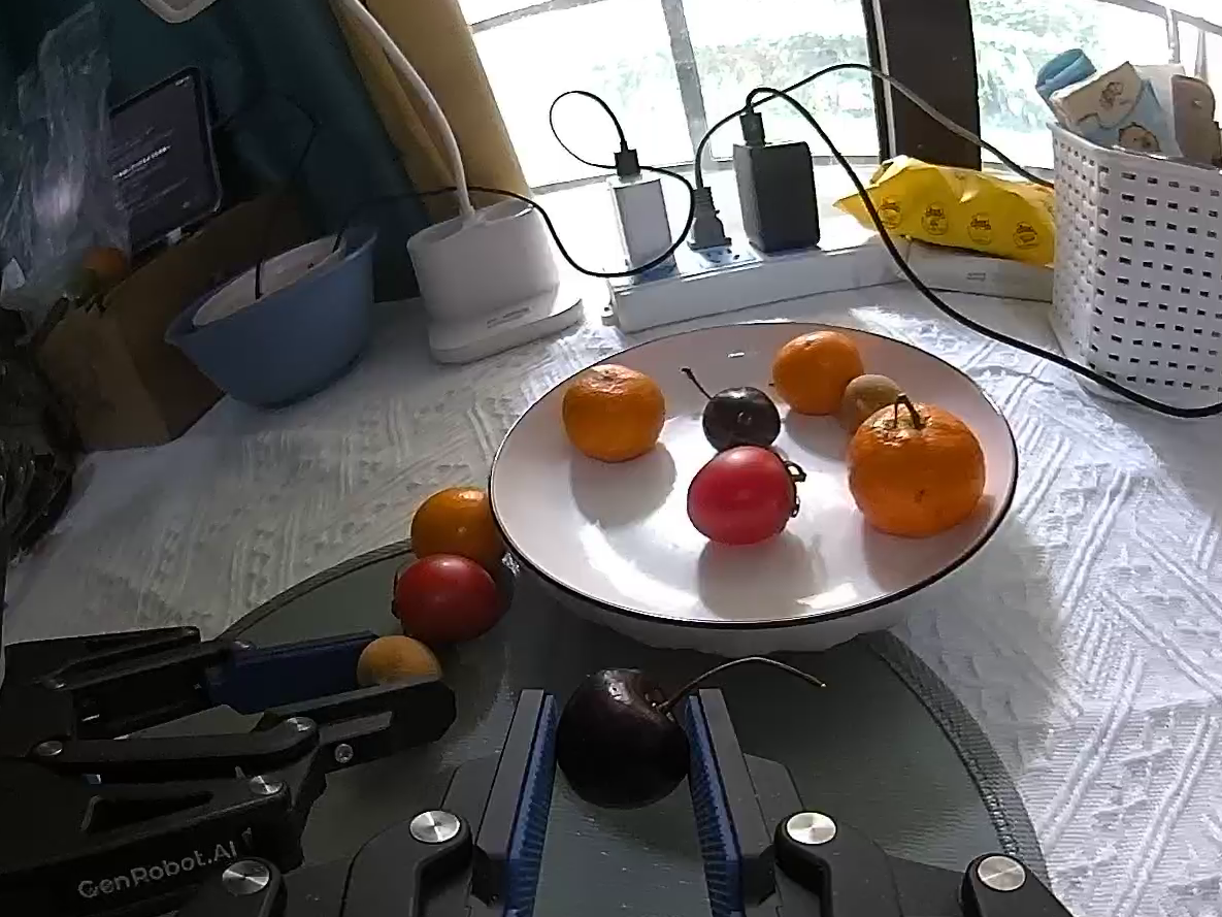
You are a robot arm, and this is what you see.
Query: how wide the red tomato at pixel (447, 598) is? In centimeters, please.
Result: Maybe 3.1 cm.
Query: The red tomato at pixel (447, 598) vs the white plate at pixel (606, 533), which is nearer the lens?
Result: It's the red tomato.
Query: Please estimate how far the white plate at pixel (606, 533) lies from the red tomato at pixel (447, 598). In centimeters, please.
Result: That's roughly 5.9 cm.
